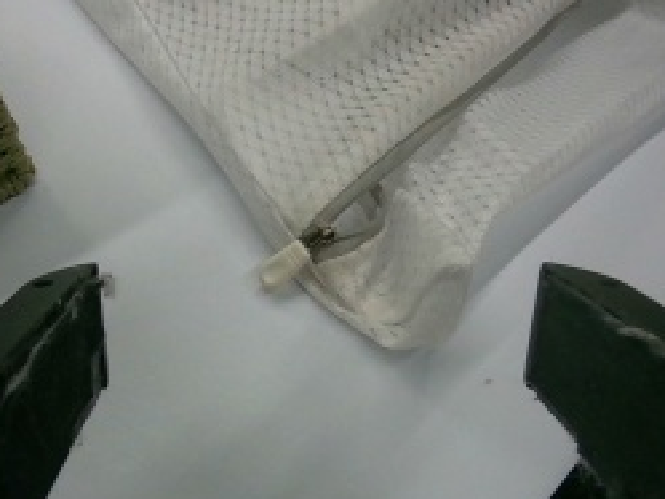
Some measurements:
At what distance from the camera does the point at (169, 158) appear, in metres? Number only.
0.235
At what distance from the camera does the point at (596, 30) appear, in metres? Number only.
0.340
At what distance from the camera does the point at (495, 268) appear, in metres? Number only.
0.227
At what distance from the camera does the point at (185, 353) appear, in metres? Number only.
0.184
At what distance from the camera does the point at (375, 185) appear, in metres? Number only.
0.235
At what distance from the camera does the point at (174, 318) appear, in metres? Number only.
0.191
